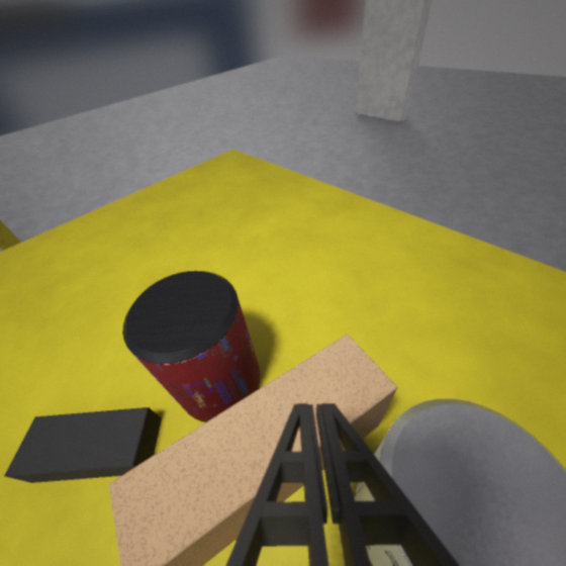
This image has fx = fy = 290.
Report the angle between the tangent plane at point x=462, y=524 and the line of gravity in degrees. 90°.
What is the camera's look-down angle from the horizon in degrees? 46°.
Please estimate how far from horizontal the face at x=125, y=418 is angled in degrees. 0°.
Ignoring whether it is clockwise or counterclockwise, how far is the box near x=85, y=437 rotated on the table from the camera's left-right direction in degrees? 3°.
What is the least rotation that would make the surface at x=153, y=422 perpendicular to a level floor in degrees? 0°.
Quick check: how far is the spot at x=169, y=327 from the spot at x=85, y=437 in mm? 123 millimetres.
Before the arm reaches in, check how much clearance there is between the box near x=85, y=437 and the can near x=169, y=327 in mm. 18 millimetres.
